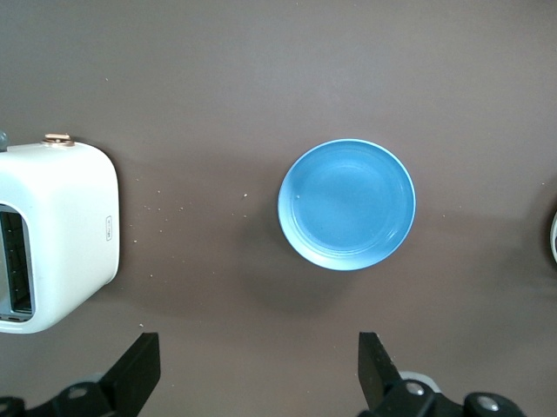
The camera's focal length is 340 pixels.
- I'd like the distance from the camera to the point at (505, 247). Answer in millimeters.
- About 522 mm
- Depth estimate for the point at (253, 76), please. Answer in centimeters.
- About 47.1 cm
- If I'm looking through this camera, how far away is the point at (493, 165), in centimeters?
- About 48.9 cm
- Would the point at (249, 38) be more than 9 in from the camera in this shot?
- Yes
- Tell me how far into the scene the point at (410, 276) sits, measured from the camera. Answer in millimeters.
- About 543 mm
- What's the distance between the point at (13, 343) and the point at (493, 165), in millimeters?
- About 871 mm
